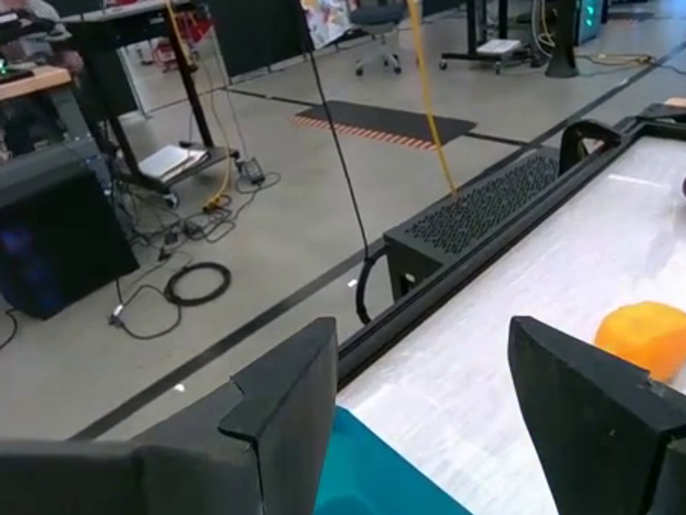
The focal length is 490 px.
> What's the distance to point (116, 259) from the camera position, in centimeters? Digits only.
230.7
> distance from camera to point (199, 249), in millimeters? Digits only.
2414
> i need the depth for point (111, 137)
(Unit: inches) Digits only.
129.2
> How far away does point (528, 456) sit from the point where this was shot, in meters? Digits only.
0.292
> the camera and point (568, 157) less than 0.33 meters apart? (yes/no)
No.
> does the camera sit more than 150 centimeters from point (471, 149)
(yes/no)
Yes.
